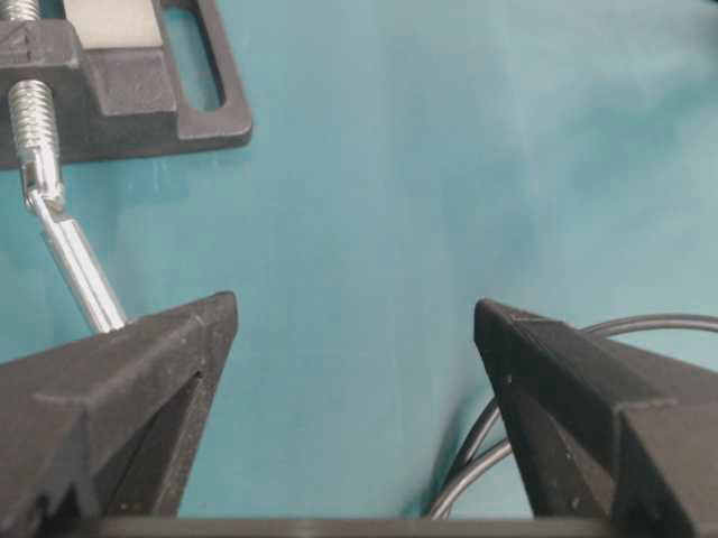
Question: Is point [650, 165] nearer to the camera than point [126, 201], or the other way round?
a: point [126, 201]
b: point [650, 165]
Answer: a

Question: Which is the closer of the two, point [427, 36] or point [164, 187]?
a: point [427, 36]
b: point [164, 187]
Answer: b

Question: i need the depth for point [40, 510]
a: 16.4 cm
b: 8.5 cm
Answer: b

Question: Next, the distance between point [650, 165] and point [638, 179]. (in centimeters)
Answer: 1.4 cm.

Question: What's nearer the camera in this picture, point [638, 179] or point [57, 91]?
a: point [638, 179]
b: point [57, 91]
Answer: b

